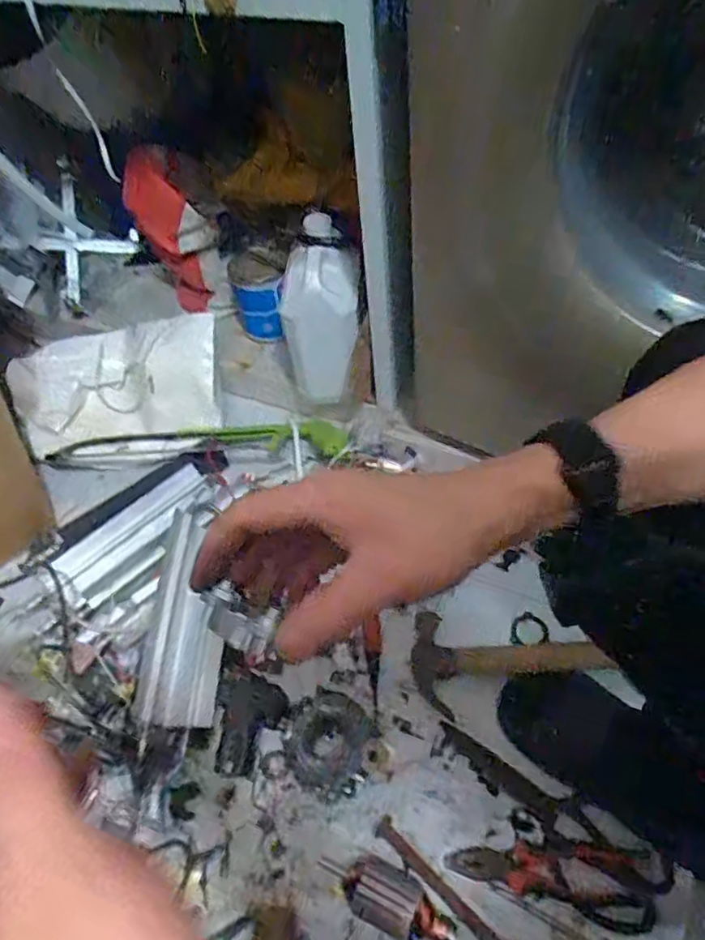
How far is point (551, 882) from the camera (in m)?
0.63
